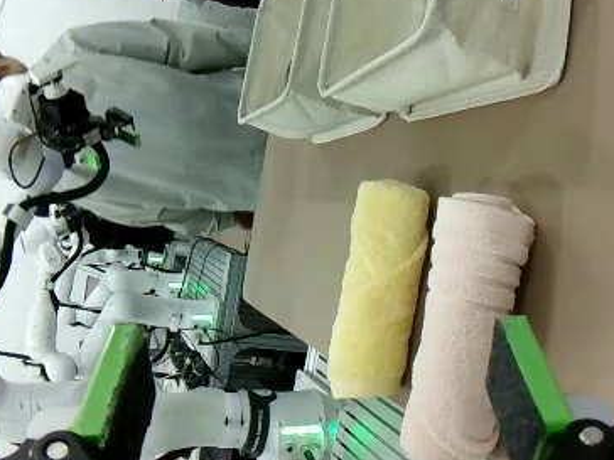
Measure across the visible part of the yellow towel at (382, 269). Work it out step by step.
Physical size ≈ 21.6 cm
Edge pixels: (361, 395), (398, 183)
Size in pixels = √((398 − 361)² + (395 − 183)²) = 215 px
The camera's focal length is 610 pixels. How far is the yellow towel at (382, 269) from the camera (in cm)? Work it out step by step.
Depth = focal length × physical size / size in pixels = 610 × 21.6 / 215 = 61.3 cm
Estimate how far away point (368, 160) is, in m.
0.81
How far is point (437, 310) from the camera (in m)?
0.46
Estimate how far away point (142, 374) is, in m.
0.12
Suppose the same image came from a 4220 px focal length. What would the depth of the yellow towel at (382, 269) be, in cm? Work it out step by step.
Depth = focal length × physical size / size in pixels = 4220 × 21.6 / 215 = 424.0 cm
